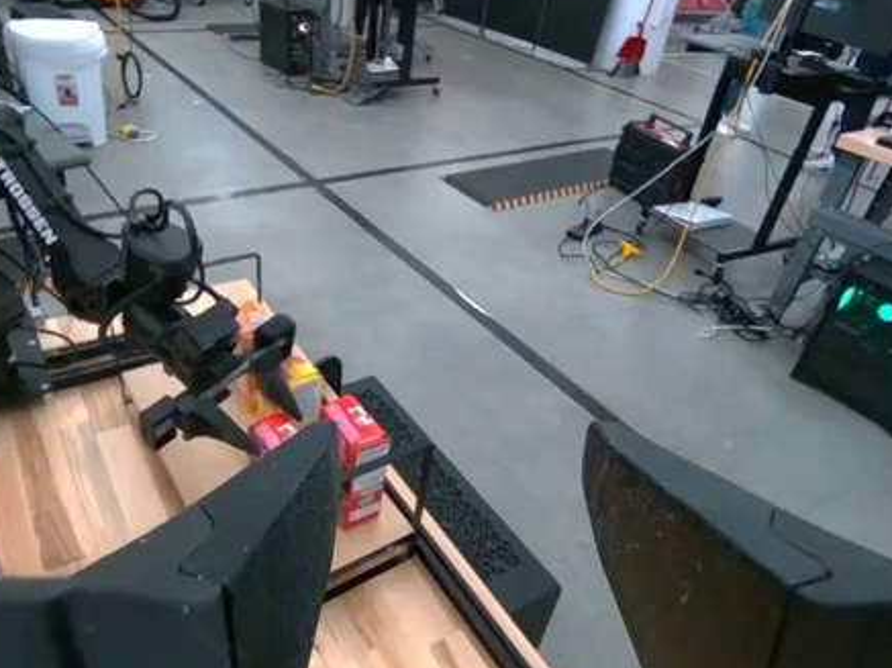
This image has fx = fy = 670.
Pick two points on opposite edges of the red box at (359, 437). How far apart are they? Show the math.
Actual size: about 7.3 cm
Edges: (343, 397), (369, 460)
Apparent size = sqrt((369 - 343)^2 + (460 - 397)^2) = 68 px
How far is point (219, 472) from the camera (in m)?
0.751
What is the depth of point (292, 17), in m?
4.961
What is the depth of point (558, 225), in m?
3.461
